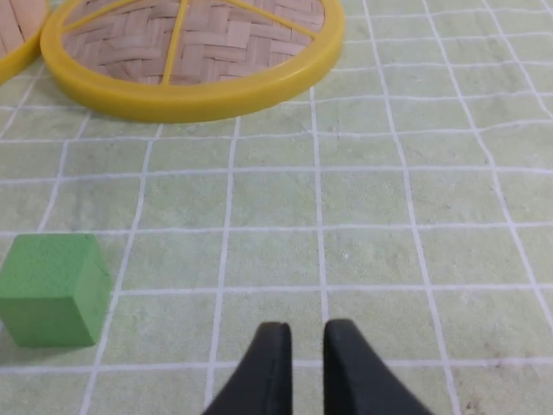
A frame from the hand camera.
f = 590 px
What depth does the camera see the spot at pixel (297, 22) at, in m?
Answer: 0.441m.
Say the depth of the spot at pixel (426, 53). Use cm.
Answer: 44.3cm.
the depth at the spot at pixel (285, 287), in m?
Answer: 0.281m.
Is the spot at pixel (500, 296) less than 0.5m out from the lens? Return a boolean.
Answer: True
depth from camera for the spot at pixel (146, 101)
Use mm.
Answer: 380mm.
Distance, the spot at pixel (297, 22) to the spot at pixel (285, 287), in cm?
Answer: 23.7cm.
